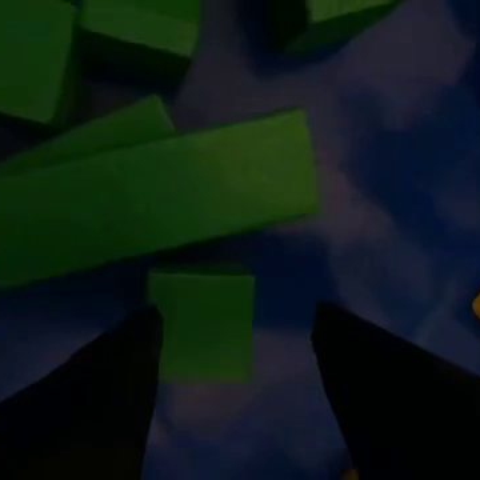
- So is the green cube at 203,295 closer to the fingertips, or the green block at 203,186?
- the green cube
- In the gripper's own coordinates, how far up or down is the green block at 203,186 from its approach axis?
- up 3.2 cm
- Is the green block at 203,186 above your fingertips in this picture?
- yes
